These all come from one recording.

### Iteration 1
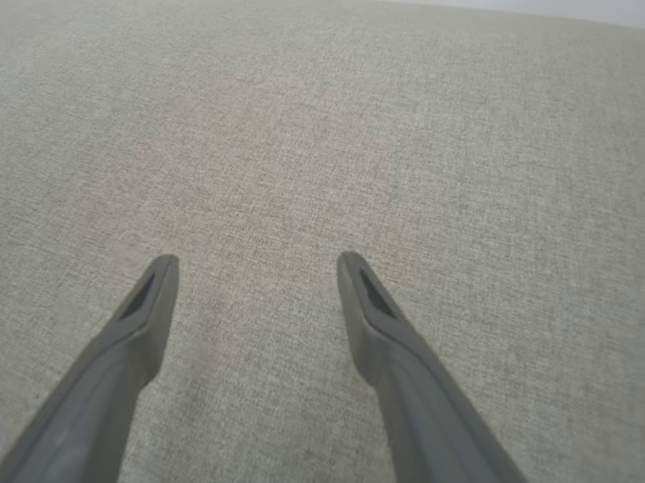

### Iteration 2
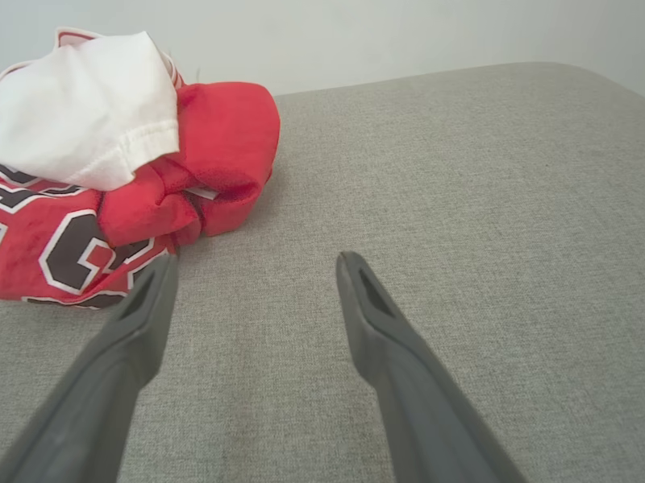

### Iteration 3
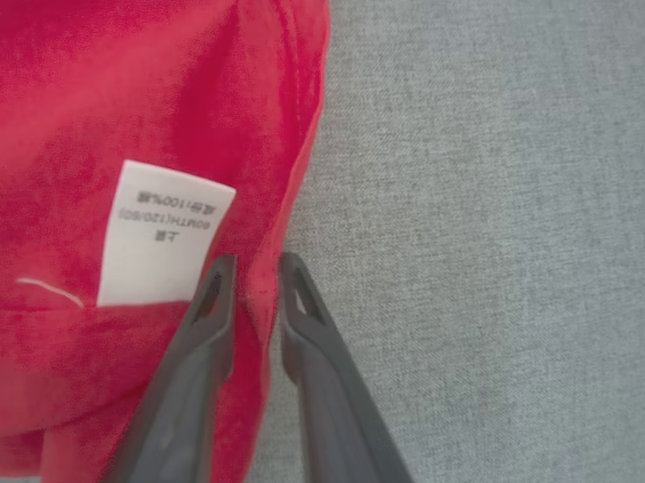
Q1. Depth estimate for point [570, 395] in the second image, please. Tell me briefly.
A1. Maybe 6.9 in.

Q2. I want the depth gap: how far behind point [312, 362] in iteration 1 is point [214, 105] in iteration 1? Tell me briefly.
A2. 3.1 in, approximately.


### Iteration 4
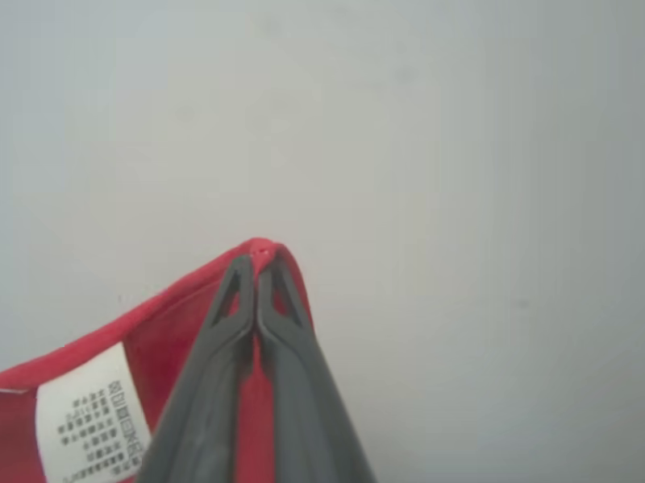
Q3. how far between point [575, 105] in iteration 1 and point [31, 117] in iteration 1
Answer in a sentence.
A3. I'd say 11.2 in.

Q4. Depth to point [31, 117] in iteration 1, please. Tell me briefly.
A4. Close to 8.0 in.

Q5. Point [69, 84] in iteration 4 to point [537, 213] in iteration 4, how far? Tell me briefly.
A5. Close to 23.8 in.

